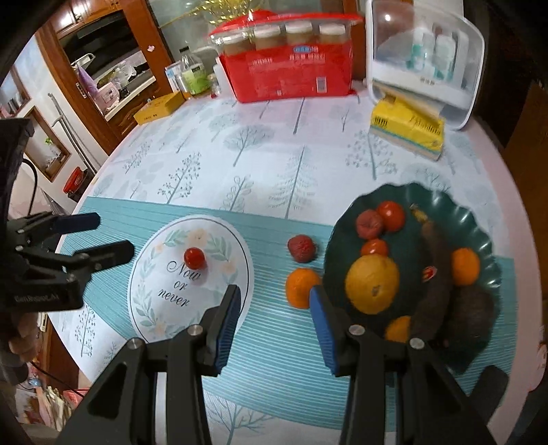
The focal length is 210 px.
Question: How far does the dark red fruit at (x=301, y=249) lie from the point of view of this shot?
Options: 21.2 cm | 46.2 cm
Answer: 21.2 cm

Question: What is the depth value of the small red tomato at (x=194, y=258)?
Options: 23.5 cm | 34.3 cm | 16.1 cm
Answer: 23.5 cm

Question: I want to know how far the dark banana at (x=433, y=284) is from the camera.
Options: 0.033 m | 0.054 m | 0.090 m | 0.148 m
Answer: 0.148 m

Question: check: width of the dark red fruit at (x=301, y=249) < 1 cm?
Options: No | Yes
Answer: No

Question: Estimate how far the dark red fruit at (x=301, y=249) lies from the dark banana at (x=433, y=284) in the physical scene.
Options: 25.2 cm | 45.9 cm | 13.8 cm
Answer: 13.8 cm

